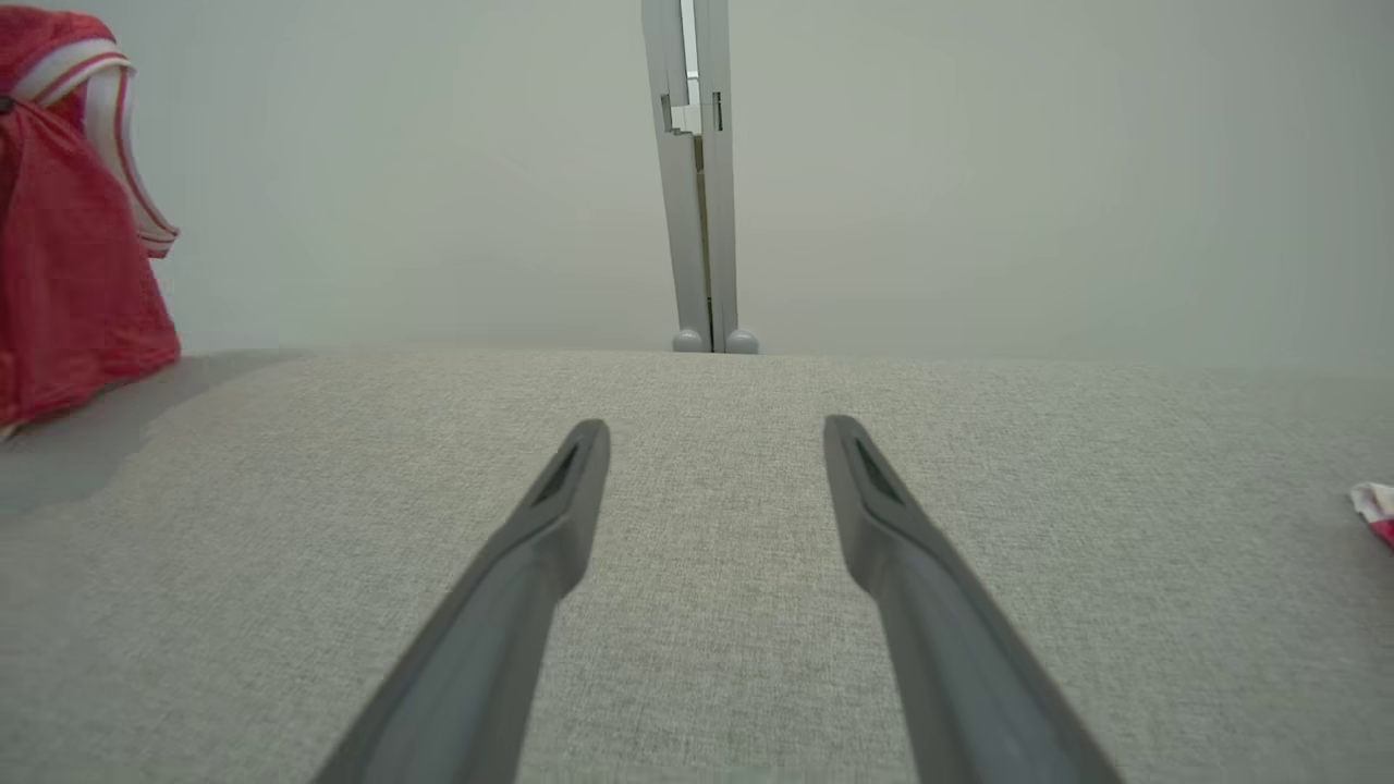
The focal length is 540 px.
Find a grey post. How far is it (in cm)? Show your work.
Location: (697, 218)
Edge pixels: (661, 180), (733, 173)
Span in the image = sqrt((733 - 661)^2 + (180 - 173)^2) = 72 px
Real span: about 7.8 cm
Depth = focal length * real span / span in the image = 540 * 7.8 / 72 = 58.5 cm
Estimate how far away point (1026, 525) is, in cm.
21.2
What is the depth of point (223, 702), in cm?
17.1
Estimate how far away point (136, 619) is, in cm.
20.2
